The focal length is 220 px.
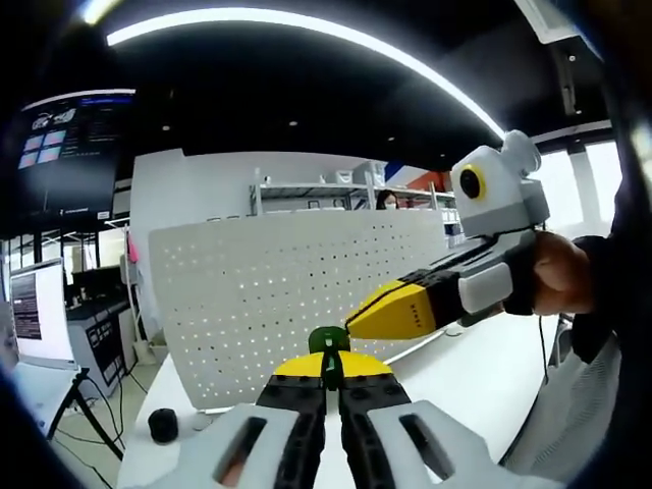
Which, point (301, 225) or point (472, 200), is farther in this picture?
point (301, 225)

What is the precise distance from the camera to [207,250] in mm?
320

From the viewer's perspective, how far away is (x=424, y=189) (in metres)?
4.302

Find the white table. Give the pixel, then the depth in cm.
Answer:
(479, 377), 30.2 cm

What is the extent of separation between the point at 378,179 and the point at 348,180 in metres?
0.574

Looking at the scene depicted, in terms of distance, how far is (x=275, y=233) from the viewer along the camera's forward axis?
37.1 cm

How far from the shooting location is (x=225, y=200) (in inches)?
102.08

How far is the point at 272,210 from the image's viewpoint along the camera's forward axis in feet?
9.319

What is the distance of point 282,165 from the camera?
2.979 metres

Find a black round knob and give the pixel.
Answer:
(161, 424)

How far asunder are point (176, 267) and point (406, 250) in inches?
19.16

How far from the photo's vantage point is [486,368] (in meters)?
0.320

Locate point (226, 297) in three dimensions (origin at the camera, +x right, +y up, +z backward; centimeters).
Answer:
(-17.2, -8.1, -33.1)

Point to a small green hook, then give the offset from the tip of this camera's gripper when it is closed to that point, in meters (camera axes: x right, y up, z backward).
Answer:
[327,340], offset (0.002, -0.002, 0.007)

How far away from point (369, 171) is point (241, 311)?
119.43 inches

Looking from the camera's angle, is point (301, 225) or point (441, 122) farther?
point (441, 122)

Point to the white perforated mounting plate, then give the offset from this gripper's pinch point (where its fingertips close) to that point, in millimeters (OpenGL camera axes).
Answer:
[275, 296], offset (-91, -31, -242)

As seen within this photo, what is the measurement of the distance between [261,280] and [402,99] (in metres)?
2.983

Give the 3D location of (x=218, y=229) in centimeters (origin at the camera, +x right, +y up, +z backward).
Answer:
(-18.5, 3.5, -32.9)

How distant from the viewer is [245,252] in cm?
34.7

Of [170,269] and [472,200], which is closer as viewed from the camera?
[472,200]
